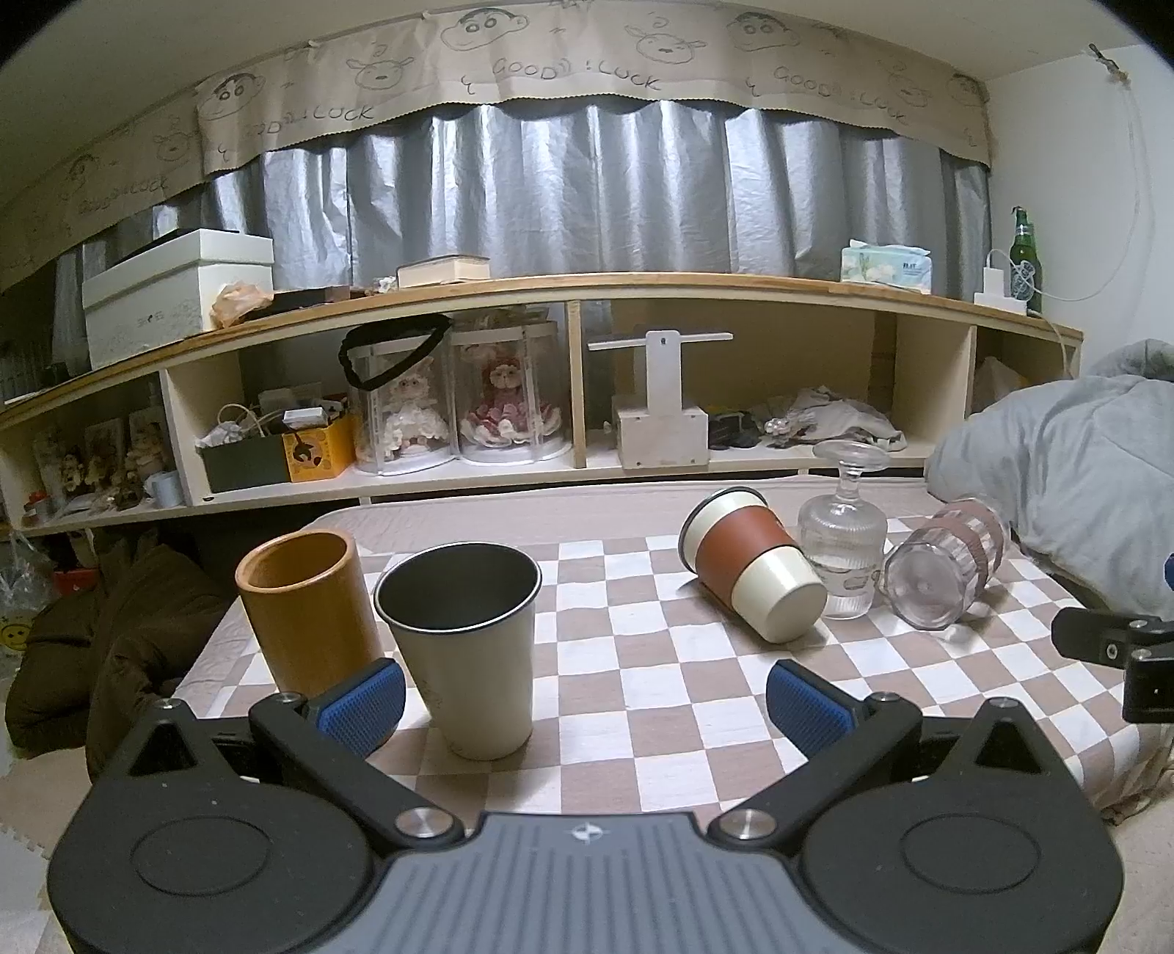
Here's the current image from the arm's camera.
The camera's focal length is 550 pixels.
What is the length of the cup at column 458, row 604 at its widest or tallest, whichever is longer (inches)? Roughly is fine.
about 4 in
